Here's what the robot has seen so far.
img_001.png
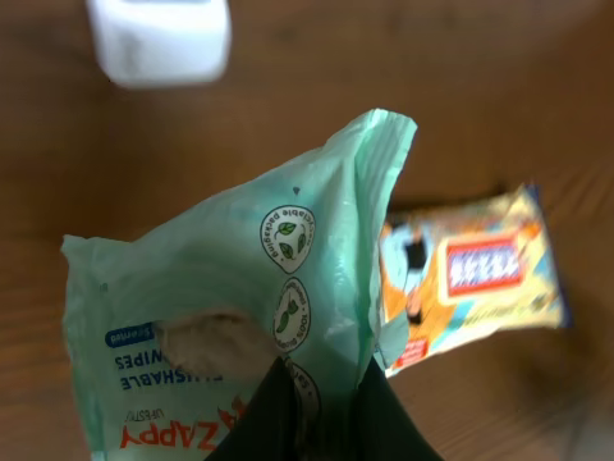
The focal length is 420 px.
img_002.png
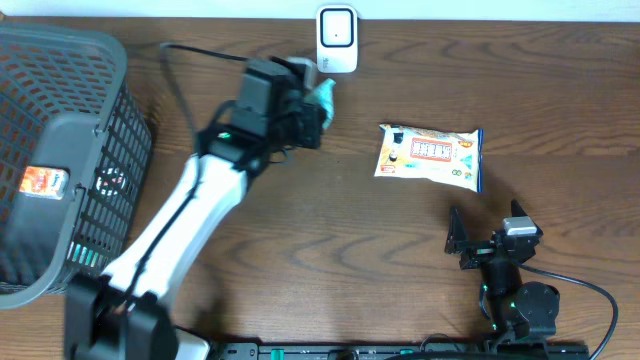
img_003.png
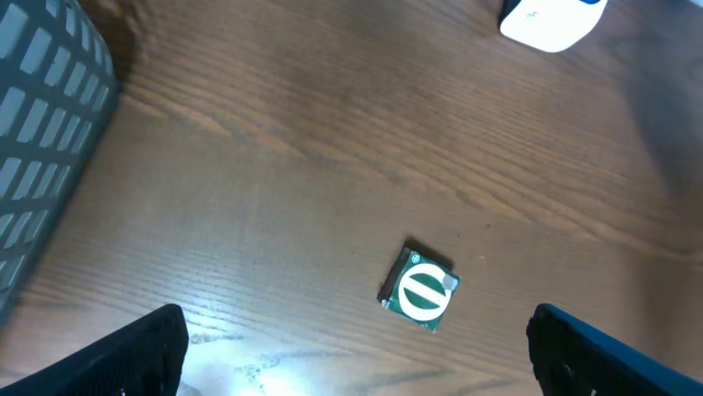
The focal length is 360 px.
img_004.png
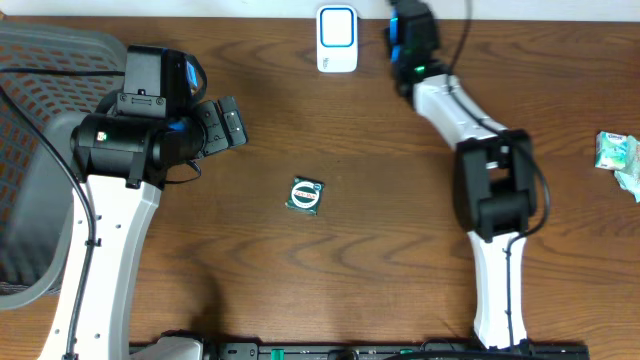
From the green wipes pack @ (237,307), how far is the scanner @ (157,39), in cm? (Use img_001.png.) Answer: 23.5 centimeters
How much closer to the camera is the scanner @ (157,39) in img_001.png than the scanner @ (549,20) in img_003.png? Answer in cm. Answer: 10.1 centimeters
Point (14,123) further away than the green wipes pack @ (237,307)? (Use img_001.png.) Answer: Yes
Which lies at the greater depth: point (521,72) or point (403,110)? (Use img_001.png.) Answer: Point (521,72)
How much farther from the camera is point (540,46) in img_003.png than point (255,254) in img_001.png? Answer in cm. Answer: 31.4 centimeters
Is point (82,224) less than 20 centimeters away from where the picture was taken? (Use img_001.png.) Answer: No
